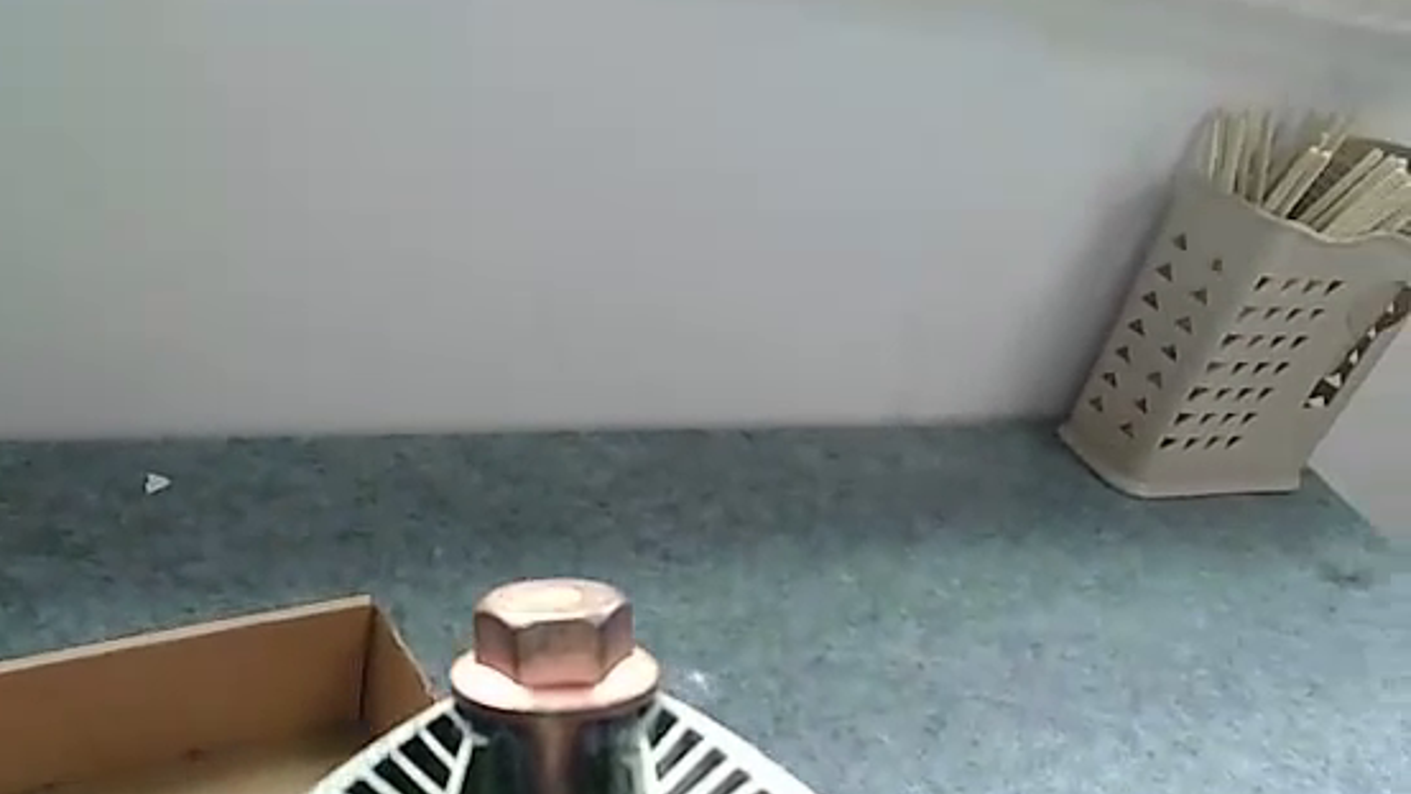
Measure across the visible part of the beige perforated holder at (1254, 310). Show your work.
Physical span ≈ 15.7 cm
Opposite edges: (1174, 494), (1303, 228)
Span in pixels = √((1303 − 1174)² + (494 − 228)²) = 296 px
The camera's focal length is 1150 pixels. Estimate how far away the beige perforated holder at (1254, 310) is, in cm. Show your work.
Depth = focal length × physical span ÷ span in pixels = 1150 × 15.7 ÷ 296 = 61.0 cm
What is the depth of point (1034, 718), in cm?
46.2
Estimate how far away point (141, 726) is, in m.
0.341
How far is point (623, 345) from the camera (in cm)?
53.8
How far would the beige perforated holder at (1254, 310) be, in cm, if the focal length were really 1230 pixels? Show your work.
Depth = focal length × physical span ÷ span in pixels = 1230 × 15.7 ÷ 296 = 65.2 cm
